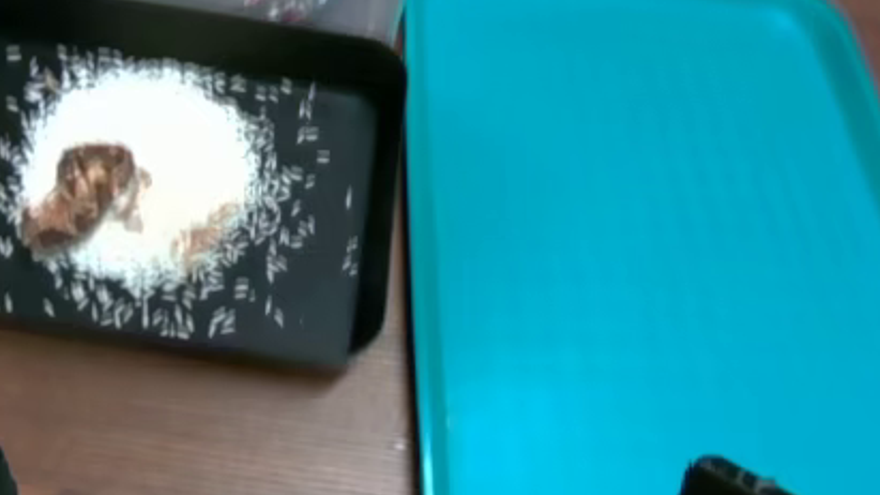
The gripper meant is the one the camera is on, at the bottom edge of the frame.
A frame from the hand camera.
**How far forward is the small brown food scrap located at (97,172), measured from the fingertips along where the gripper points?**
0.245m

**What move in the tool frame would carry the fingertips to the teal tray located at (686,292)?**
right: 0.181m, down: 0.119m, forward: 0.252m

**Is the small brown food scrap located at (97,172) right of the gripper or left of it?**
left

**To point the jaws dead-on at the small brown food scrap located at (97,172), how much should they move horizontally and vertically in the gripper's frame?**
left: 0.122m, down: 0.048m

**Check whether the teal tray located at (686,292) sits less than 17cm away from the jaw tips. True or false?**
false

